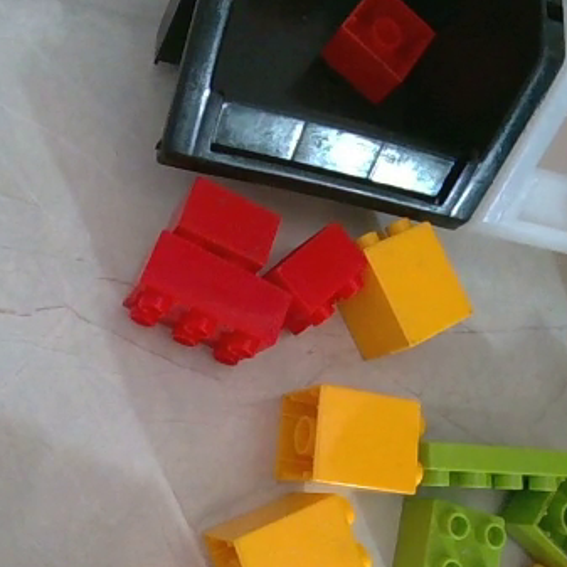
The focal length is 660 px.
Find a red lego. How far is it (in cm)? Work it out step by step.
Location: (384, 37)
Edge pixels: (349, 82), (408, 8)
Size in pixels = sqrt((408 - 349)^2 + (82 - 8)^2) = 95 px
True size ≈ 3.6 cm
Distance from the camera = focal length * true size / size in pixels = 660 * 3.6 / 95 = 25.0 cm
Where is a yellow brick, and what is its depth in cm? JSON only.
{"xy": [290, 562], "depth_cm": 20.1}
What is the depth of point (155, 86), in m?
0.250
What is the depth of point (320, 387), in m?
0.215
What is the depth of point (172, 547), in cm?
22.1
